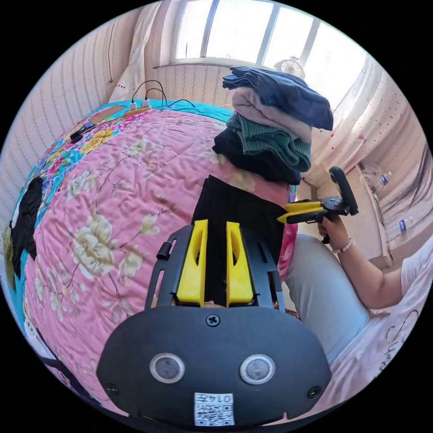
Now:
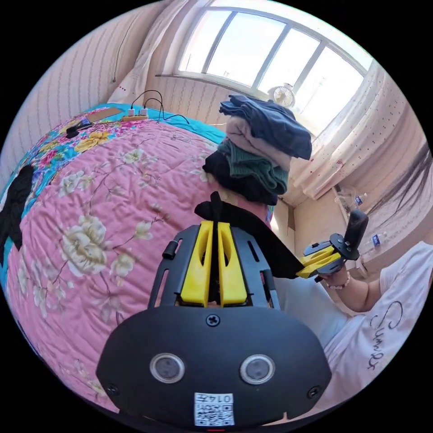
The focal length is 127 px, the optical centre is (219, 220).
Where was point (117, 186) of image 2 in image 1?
[121, 180]
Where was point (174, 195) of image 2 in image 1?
[182, 182]
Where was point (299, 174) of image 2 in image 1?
[320, 151]
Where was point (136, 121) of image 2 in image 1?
[139, 114]
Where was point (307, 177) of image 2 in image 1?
[329, 154]
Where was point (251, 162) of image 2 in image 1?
[266, 135]
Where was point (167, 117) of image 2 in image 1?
[170, 104]
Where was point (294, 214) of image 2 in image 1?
[317, 195]
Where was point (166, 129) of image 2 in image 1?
[171, 115]
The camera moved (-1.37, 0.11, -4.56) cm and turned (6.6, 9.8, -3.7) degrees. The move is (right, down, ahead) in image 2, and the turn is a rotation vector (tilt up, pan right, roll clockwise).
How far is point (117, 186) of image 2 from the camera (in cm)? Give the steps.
Match in image 1: (121, 180)
Lens distortion: too large to triangulate
Depth by eye ≈ 29.1 cm
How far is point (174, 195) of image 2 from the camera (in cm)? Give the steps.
Match in image 1: (182, 182)
Lens distortion: small
Without the rotation = (182, 182) rotated by (-6.6, -9.8, 3.7) degrees = (161, 192)
Shift in x = 161 - 174 = -13 px
Pixels from centre = 161 - 219 = -58 px
Depth = (focal length * move right - pixels from centre * move ahead) / shift = (127 * (-1.37) - (-58) * (-4.56)) / (-13) = (-173.99 - 264.48) / (-13) = -438.47 / (-13) = 33.7 cm
